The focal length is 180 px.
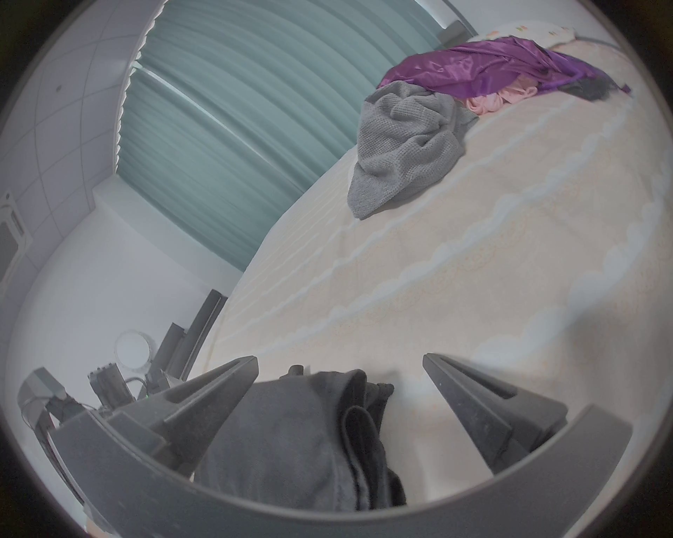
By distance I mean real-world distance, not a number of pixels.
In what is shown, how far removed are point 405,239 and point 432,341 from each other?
0.320 feet

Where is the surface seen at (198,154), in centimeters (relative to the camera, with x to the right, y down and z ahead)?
(-131.8, -110.2, 129.6)

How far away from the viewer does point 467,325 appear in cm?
8.4

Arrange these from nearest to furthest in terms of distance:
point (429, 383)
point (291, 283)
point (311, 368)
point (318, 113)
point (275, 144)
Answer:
point (429, 383) < point (311, 368) < point (291, 283) < point (318, 113) < point (275, 144)

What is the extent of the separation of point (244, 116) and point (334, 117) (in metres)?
0.72

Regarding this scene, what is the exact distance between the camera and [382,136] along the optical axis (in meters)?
0.19

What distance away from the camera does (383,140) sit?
19.7 cm

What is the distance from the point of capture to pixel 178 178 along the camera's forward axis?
147.4 cm

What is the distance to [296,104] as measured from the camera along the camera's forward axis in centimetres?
101.2

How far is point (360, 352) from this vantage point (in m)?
0.13

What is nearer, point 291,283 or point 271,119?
point 291,283

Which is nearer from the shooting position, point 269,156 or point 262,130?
point 262,130

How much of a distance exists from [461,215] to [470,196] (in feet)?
0.08

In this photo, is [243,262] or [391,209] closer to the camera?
[391,209]

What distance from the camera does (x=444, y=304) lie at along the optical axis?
10.2 cm

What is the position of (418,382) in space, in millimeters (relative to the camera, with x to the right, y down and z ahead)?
(46, 63, 87)

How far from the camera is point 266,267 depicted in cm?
59.7

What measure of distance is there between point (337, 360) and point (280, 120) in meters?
1.60

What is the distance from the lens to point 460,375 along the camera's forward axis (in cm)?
6.1

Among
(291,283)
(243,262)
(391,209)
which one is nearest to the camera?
(391,209)

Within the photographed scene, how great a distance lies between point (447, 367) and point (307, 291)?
20.4 centimetres

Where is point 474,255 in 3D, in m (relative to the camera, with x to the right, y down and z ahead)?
(0.091, -0.009, 0.102)

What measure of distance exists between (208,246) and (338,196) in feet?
8.24
